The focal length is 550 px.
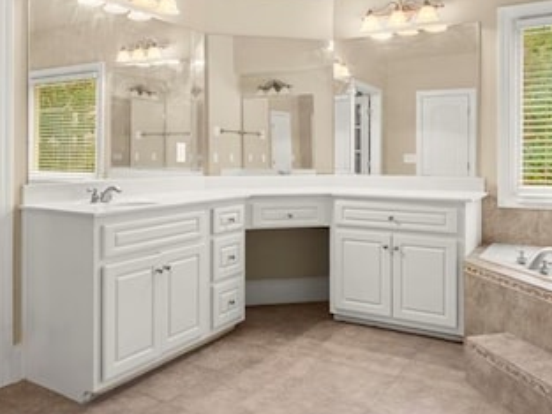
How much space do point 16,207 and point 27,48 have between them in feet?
2.63

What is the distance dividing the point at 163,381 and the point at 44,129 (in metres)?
1.42

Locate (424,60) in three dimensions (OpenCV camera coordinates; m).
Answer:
(1.04, -1.04, 3.84)

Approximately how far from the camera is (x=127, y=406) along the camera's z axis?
2.45 meters

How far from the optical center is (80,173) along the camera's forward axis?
118 inches

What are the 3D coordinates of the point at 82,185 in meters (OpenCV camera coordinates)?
(-1.09, -0.12, 2.99)

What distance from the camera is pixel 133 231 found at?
2576mm

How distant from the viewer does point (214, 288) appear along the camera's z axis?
10.4ft

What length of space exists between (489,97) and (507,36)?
414 mm

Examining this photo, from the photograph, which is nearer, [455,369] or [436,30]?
[455,369]

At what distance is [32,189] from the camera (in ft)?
8.86

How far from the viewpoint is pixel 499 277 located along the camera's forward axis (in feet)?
9.62

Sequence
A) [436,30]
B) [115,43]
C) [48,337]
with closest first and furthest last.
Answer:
[48,337], [115,43], [436,30]

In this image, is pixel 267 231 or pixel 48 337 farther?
pixel 267 231

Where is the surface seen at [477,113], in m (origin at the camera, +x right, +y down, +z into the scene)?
(1.35, -0.64, 3.74)

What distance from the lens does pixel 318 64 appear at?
4076 millimetres

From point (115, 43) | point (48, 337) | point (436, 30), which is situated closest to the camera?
point (48, 337)

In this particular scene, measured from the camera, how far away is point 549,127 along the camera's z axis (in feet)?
11.9

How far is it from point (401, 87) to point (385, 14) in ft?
1.78

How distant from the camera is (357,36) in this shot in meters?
4.04

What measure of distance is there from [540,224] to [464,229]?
720mm

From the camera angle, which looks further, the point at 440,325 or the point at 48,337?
the point at 440,325

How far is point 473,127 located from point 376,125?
0.65 meters
